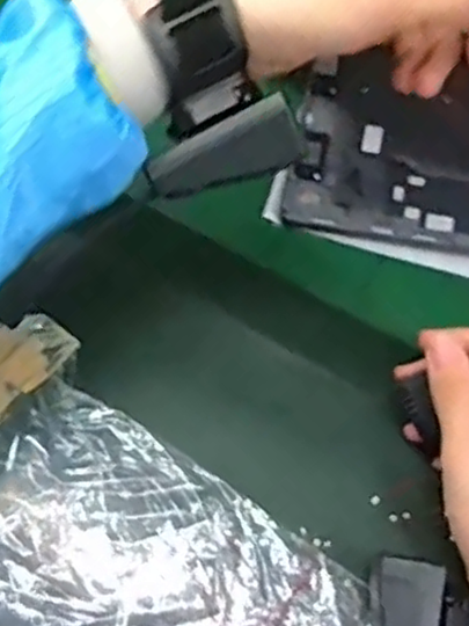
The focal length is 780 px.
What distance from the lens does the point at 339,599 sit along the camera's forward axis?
395 millimetres

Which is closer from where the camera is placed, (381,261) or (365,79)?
(381,261)

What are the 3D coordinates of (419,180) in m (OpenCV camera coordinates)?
(0.115, -0.082, 0.520)

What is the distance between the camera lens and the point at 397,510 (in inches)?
16.29

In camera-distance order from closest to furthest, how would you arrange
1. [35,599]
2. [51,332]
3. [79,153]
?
[79,153]
[35,599]
[51,332]

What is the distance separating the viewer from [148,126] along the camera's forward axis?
0.362 m

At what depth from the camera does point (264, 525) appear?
1.333 feet

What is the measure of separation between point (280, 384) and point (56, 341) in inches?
5.27

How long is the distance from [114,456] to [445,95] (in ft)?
1.075

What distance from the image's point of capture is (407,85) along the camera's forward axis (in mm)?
380

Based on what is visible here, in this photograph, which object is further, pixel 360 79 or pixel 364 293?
pixel 360 79

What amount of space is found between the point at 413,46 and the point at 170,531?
0.869 ft

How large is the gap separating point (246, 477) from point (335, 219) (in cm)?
17.0

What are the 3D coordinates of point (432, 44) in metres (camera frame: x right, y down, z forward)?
(0.088, -0.120, 0.381)

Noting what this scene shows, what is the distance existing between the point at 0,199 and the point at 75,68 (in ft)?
0.195

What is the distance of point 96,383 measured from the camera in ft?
1.533

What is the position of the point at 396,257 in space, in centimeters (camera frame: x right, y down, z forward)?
(9.7, -3.2, 49.4)

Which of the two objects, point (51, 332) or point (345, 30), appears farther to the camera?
point (51, 332)

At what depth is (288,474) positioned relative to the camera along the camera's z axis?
0.440m

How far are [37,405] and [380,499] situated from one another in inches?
7.73

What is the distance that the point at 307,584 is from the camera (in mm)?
395

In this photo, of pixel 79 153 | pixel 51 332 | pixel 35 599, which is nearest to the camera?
pixel 79 153

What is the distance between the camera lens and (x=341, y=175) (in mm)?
514
